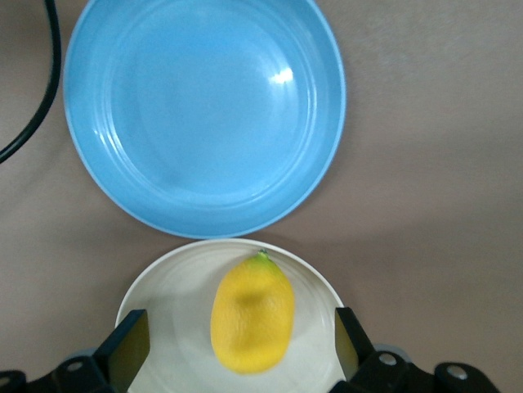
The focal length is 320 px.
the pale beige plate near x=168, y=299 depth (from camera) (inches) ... 11
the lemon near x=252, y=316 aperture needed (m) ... 0.06
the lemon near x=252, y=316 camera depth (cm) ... 21
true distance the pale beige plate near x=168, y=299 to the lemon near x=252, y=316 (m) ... 0.09
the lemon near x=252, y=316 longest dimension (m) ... 0.09
